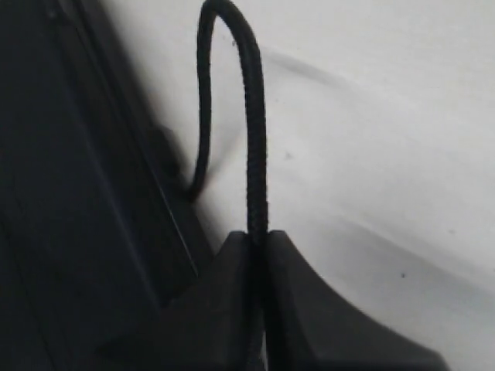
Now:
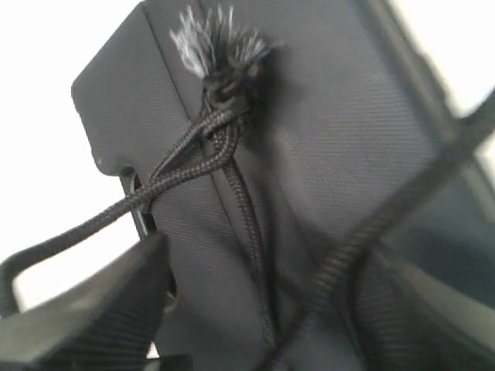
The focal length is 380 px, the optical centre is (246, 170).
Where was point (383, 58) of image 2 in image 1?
[93, 135]
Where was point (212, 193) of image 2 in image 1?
out of view
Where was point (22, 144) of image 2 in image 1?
out of view
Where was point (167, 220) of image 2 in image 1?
out of view
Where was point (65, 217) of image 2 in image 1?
out of view
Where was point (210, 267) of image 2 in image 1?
out of view
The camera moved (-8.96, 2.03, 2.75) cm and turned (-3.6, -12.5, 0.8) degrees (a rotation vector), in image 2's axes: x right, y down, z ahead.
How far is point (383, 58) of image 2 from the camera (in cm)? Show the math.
Same point in image 1: (93, 135)
Lens distortion: small
Without the rotation = (93, 135) rotated by (3.6, 12.5, -0.8) degrees = (182, 115)
Disparity in x = 182 − 383 = -201 px
Pixels from centre = 182 − 246 = -64 px
Depth = (focal length × move right − pixels from centre × move ahead) ÷ disparity = (380 × (-8.96) − (-64) × 2.75) ÷ (-201) = (-3404.8 − (-176)) ÷ (-201) = -3228.8 ÷ (-201) = 16.1 cm
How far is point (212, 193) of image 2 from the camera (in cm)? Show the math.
Same point in image 1: out of view, so can't triangulate
Depth ≈ 21.5 cm
